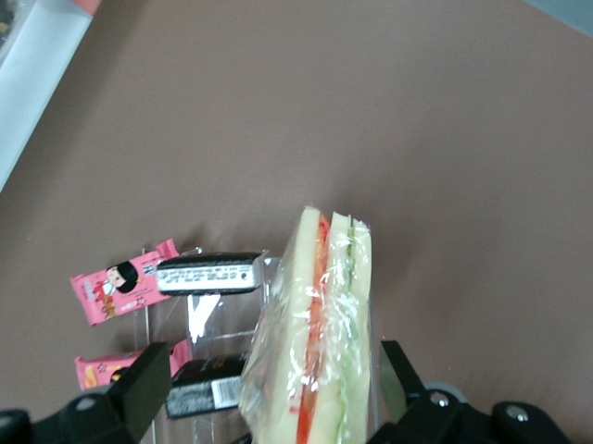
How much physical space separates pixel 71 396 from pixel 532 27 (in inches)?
26.63

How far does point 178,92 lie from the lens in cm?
41.0

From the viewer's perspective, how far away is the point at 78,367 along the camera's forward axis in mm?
362

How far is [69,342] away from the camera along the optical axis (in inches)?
16.57

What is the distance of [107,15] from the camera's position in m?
0.413

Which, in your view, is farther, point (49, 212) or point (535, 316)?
point (49, 212)

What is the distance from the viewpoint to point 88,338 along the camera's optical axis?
0.419 meters

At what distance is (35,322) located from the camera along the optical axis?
423 mm

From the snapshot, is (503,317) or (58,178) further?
(58,178)

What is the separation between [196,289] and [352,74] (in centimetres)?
28.7

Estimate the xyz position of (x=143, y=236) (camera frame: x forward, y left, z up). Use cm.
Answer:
(41.4, 18.3, -1.6)

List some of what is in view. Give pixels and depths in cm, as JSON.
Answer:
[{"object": "sandwich", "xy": [315, 352], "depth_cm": 17.2}]

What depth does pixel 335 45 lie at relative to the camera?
399 millimetres

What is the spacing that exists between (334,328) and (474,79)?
1.141 ft

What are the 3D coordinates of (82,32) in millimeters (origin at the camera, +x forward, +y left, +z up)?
(414, 255, 223)

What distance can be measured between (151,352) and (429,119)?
1.213 ft

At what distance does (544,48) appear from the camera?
1.271ft
